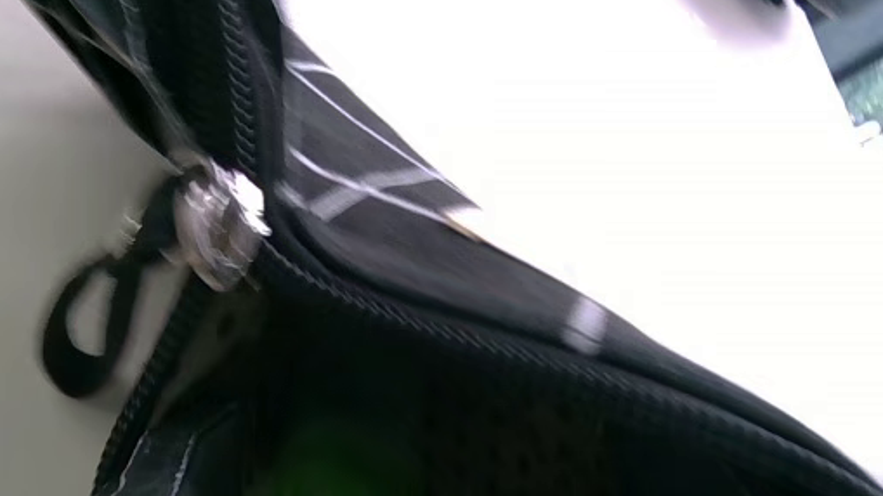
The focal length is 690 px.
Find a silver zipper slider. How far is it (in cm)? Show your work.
Pixel: (219, 205)
Edge pixels: (193, 268), (243, 175)
Apparent size = √((243 − 193)² + (268 − 175)²) = 106 px
Physical size ≈ 1.1 cm
Distance = focal length × physical size / apparent size = 690 × 1.1 / 106 = 7.2 cm
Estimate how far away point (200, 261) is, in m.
0.071
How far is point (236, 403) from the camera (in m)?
0.084
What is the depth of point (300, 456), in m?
0.085
